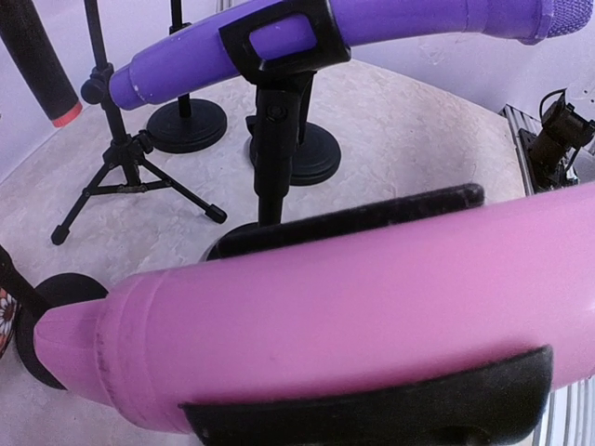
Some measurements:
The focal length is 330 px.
Q1. depth from camera for the stand at (271, 139)
Use centimeters. A rough figure will do. Reply in plain English.
A1. Along the camera's viewing axis, the stand at (271, 139) is 16 centimeters out.

Q2. depth from camera for the purple microphone at (353, 22)
Use centimeters. A rough figure will do. Reply in plain English.
A2. Along the camera's viewing axis, the purple microphone at (353, 22) is 11 centimeters out.

Q3. depth from camera for the pink microphone at (307, 317)
Use centimeters. A rough figure will do. Reply in plain English.
A3. Along the camera's viewing axis, the pink microphone at (307, 317) is 6 centimeters out.

Q4. depth from camera for point (112, 270)
Use centimeters. A rough figure will do. Reply in plain English.
A4. Along the camera's viewing axis, point (112, 270) is 28 centimeters out.

